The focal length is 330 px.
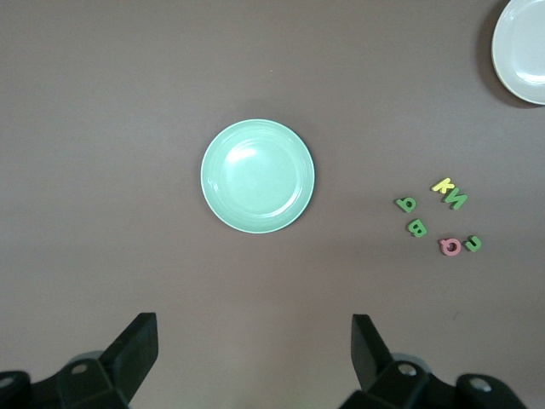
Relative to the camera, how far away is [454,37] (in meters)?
0.558

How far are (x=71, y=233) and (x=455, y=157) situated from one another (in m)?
0.730

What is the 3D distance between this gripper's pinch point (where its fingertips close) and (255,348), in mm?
533

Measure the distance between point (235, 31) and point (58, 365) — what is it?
0.739 meters

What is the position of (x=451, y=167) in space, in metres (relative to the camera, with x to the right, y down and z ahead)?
(0.316, -0.073, 0.588)

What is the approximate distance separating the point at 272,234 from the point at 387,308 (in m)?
0.263

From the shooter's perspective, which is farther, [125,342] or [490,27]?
[490,27]

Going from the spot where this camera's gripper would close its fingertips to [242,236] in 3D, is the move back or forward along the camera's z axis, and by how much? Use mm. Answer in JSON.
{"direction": "forward", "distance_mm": 456}

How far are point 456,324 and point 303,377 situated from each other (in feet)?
1.029

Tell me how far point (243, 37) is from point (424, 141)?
366mm

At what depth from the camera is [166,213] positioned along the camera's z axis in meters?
0.619

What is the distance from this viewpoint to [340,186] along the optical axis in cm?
60.0

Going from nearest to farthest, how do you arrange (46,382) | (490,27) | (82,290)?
(46,382), (490,27), (82,290)

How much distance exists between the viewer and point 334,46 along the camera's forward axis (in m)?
0.567

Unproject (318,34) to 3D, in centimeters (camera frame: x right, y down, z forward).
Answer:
(7.5, -29.9, 56.5)

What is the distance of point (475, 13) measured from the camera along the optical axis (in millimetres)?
551

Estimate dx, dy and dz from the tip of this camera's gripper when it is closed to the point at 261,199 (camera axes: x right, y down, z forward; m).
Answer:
(-0.016, -0.077, 0.440)

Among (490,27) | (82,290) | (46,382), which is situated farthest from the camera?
(82,290)

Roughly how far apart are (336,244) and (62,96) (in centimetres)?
57.0

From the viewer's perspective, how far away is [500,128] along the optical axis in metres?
0.576

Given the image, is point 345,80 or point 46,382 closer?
point 46,382

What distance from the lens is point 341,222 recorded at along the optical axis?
0.609 m

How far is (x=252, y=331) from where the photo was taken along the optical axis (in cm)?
64.6

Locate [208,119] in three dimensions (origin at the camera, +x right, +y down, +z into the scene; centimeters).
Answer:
(-12.0, -15.9, 59.2)

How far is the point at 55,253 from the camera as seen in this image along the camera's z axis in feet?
2.096

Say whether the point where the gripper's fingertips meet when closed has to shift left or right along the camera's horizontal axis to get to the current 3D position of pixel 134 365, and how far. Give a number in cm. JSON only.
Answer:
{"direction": "left", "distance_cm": 4.4}
